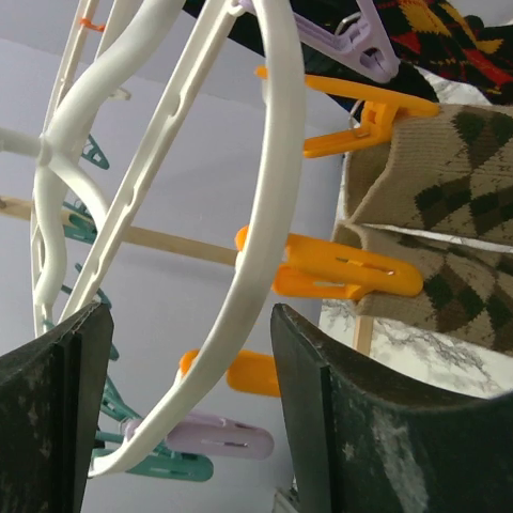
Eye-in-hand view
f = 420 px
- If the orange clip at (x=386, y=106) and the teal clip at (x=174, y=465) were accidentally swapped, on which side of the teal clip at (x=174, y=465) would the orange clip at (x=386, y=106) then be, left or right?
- Left.
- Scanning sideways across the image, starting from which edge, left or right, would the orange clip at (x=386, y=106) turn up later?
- Left.
